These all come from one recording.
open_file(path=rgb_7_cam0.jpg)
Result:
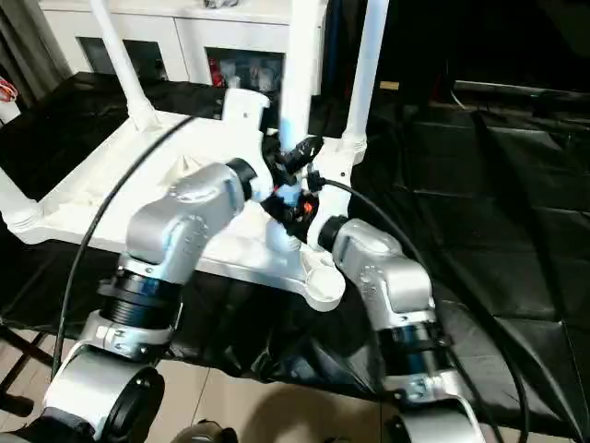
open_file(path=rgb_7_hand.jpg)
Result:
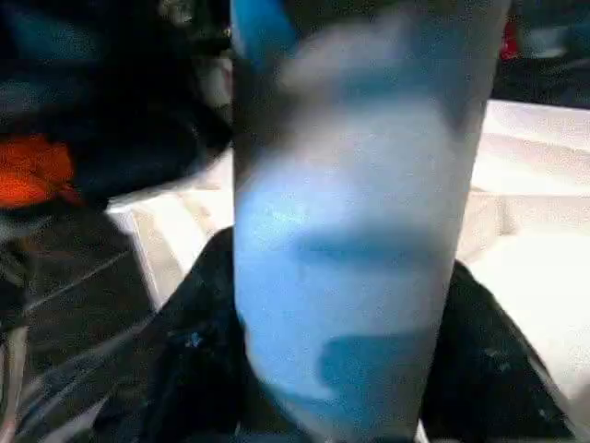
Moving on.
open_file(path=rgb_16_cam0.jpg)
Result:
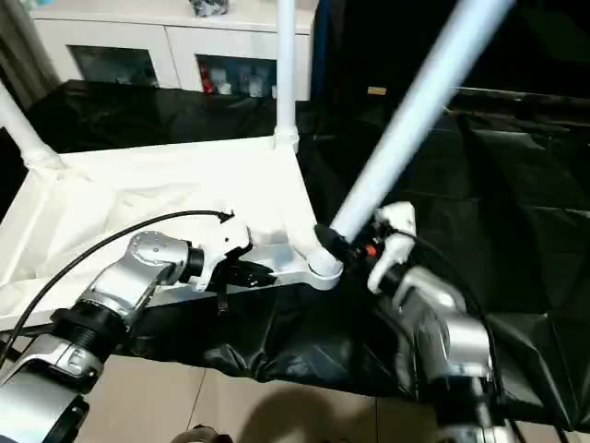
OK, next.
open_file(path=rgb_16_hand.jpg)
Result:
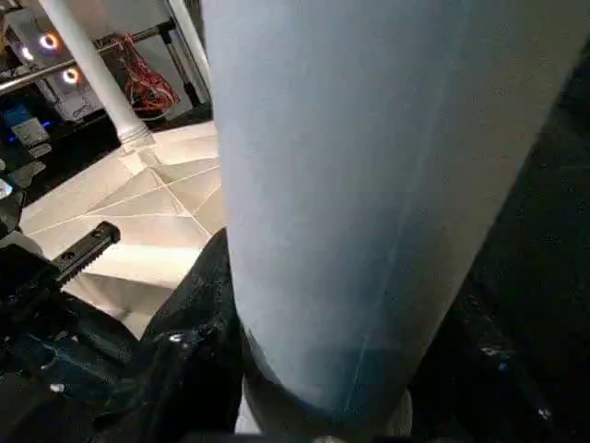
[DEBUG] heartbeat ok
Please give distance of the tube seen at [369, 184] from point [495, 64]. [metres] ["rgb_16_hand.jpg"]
about 0.019 m
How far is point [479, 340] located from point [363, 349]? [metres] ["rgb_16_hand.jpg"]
about 0.023 m
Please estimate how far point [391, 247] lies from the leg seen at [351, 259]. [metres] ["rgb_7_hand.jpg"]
about 0.007 m
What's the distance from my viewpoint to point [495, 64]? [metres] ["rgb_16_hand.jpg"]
about 0.040 m
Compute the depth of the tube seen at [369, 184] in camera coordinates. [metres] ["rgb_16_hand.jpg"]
about 0.046 m
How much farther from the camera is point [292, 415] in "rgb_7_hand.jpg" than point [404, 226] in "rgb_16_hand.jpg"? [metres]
0.024 m
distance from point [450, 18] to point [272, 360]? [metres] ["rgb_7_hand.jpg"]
about 0.066 m
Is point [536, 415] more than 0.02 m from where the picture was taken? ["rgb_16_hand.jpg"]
yes
